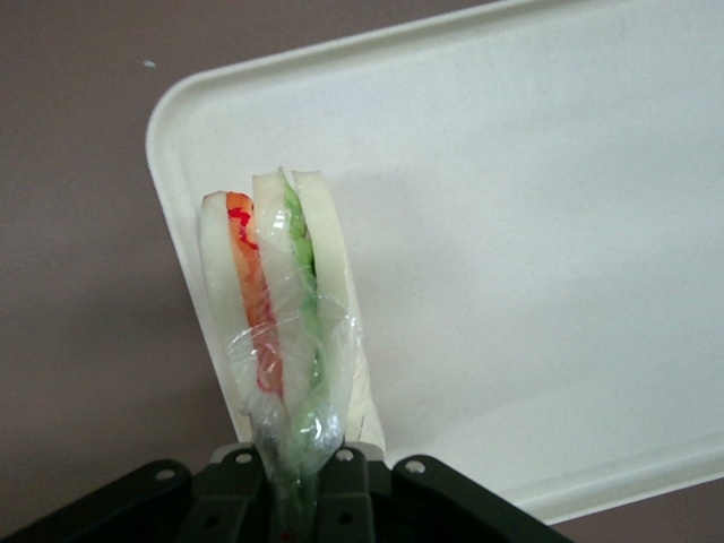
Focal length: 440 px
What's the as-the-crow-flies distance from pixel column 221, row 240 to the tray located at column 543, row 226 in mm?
approximately 164 mm
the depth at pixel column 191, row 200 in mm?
approximately 210 mm
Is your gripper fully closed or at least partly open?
It is partly open, with a gap between its jaws.
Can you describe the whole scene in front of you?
A sandwich in clear plastic wrap, with red and green fillings between white bread, is between the black jaws of my gripper. Beyond it is a pale, off-white tray with rounded corners and a raised rim, otherwise empty. The tray rests on a plain brownish surface.
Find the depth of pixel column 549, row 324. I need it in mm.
approximately 231 mm
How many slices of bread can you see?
Three slices
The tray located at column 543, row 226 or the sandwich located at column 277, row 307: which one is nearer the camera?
the sandwich
